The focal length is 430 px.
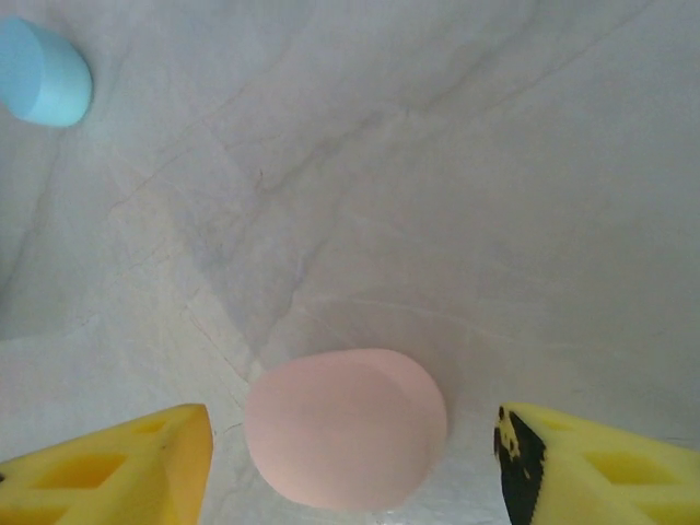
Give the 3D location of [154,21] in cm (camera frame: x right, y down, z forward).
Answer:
(-8.3, -10.6, 18.6)

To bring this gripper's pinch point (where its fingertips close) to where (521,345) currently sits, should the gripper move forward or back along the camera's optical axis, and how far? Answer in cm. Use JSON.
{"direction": "forward", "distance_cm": 2.0}

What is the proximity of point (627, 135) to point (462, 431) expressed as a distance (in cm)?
8.7

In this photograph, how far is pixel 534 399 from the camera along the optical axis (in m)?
0.112

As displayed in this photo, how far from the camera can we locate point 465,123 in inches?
4.67

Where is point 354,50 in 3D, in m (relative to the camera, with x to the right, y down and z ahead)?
(0.003, -0.068, 0.136)

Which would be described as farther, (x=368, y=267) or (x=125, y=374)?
(x=125, y=374)

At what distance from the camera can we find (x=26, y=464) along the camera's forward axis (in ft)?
0.216

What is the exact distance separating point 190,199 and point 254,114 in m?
0.046

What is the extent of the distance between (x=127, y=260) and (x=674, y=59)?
0.209 metres

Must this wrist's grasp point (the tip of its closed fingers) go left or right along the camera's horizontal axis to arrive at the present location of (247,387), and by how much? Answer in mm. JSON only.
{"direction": "left", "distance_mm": 39}

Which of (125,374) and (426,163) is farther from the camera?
(125,374)

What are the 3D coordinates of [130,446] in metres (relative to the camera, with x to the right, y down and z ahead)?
(-0.035, 0.030, 0.071)

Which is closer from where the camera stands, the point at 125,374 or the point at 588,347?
the point at 588,347

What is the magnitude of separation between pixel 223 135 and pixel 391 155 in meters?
0.073

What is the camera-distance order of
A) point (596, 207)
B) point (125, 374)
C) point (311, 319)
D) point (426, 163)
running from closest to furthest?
point (596, 207), point (426, 163), point (311, 319), point (125, 374)

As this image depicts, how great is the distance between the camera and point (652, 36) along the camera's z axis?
97 mm

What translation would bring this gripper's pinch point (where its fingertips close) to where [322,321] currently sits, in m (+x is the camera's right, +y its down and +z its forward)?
(-0.009, -0.016, 0.052)

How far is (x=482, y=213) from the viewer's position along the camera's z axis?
11.7cm

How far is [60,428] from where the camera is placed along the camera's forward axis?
9.35 inches

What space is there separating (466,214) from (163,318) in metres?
0.138

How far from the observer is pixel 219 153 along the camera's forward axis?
168mm

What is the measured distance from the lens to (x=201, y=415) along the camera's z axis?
89 mm

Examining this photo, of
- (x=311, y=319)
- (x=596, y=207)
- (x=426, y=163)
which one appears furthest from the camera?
(x=311, y=319)

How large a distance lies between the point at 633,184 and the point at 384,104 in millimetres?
71

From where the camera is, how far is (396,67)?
12.9 centimetres

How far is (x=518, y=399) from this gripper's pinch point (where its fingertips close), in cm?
4.9
